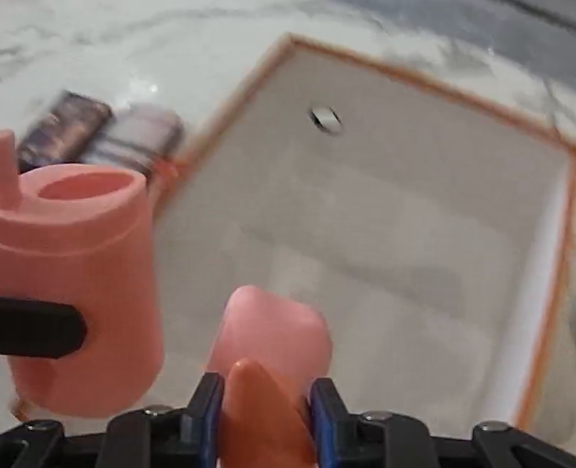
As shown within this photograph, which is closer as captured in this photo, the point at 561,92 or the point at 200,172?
the point at 200,172

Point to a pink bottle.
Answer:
(272, 353)

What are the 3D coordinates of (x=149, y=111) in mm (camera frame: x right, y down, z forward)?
(-119, -107, 447)

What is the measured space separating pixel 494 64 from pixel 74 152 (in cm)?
42.7

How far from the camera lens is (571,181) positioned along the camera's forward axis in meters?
0.306

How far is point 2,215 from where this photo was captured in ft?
0.439

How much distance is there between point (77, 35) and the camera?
54.6cm

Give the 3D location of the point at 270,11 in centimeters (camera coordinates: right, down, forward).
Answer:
(-1.9, -25.0, 56.5)

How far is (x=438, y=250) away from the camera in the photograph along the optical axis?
1.288ft

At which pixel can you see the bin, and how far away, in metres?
(422,210), 0.411 metres

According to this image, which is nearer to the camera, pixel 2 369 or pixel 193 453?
pixel 193 453

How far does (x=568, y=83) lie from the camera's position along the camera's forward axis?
112.7 cm

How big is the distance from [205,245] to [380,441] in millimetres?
284

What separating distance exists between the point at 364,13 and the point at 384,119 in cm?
25.3

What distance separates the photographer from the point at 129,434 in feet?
0.278

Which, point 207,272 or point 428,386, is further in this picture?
point 207,272

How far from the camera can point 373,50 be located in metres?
0.528

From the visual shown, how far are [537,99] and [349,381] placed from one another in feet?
1.171

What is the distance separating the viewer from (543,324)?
257 millimetres
